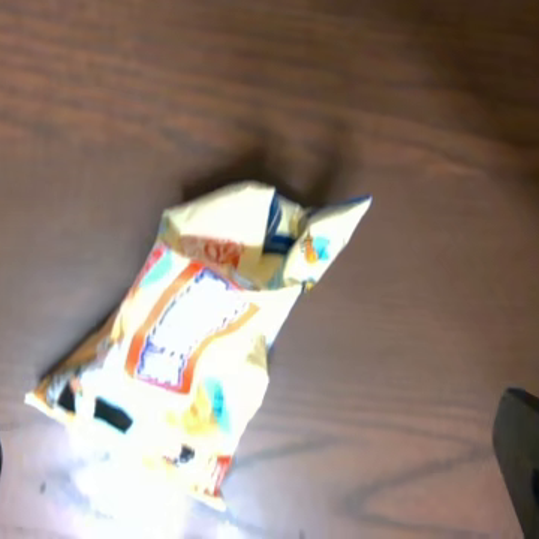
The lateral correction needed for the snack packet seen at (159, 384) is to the left.
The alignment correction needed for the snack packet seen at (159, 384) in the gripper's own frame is 3.9 cm to the left and 8.6 cm down.
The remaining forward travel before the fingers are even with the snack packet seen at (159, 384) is 12.9 cm.
